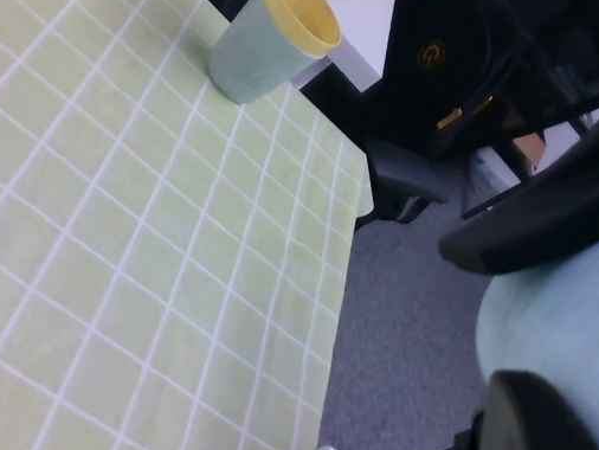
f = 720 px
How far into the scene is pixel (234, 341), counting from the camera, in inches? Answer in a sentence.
The distance from the camera to pixel (234, 341) is 18 in.
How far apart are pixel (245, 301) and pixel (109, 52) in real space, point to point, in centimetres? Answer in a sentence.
Going straight from pixel (245, 301) to pixel (109, 52) covers 20 cm.
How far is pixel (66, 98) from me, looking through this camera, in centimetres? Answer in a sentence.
Measured from the camera, pixel (66, 98) is 45 cm away.
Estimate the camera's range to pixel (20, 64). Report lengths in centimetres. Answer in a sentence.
From the viewpoint of this photo, pixel (20, 64) is 43 cm away.
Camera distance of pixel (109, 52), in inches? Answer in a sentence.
The distance from the camera to pixel (109, 52) is 20 in.
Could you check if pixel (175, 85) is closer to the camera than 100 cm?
yes
